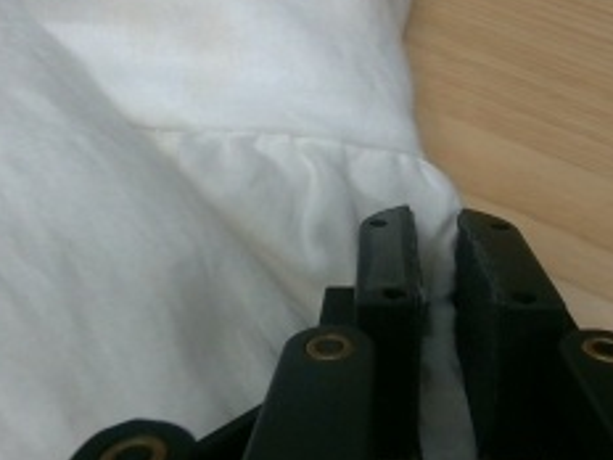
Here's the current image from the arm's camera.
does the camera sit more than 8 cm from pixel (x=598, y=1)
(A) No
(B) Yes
(B) Yes
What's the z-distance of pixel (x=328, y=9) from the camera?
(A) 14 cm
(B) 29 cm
(A) 14 cm
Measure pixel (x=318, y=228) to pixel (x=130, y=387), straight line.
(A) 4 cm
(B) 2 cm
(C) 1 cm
(A) 4 cm
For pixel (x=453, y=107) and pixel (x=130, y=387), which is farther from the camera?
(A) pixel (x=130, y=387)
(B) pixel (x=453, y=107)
(B) pixel (x=453, y=107)
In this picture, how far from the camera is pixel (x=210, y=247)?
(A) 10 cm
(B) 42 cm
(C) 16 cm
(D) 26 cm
(A) 10 cm
